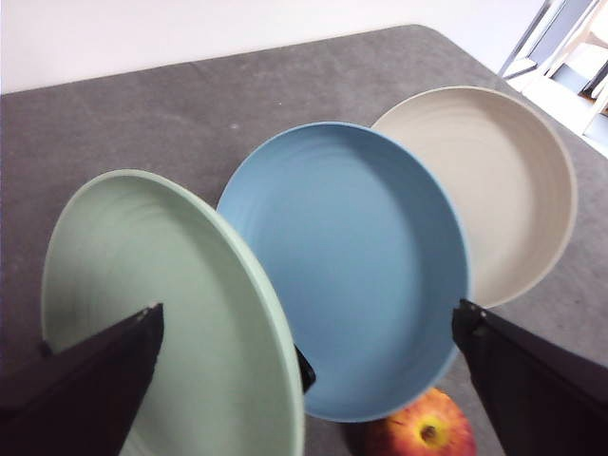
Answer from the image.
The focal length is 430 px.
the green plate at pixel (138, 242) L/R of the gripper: left
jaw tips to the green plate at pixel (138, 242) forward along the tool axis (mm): 115
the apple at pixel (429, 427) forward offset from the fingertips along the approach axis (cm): 11.1
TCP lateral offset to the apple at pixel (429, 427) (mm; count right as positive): +80
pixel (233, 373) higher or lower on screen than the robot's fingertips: lower
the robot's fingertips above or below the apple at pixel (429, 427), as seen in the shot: above
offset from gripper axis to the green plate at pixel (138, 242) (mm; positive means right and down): [-99, +23]
